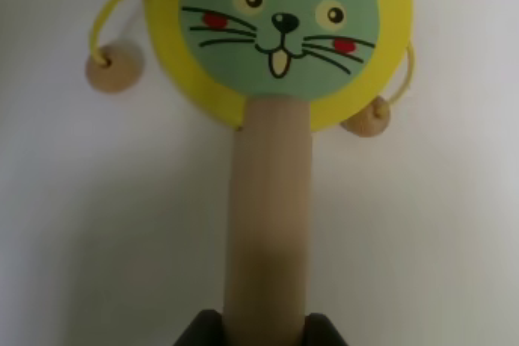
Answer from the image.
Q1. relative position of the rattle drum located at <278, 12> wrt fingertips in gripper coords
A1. right 3 mm, up 55 mm and forward 24 mm

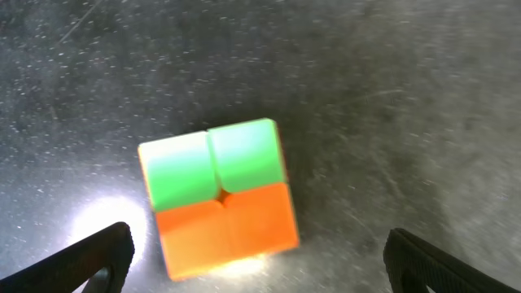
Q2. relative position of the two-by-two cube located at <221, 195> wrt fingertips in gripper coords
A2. left 14 mm, up 12 mm and forward 5 mm

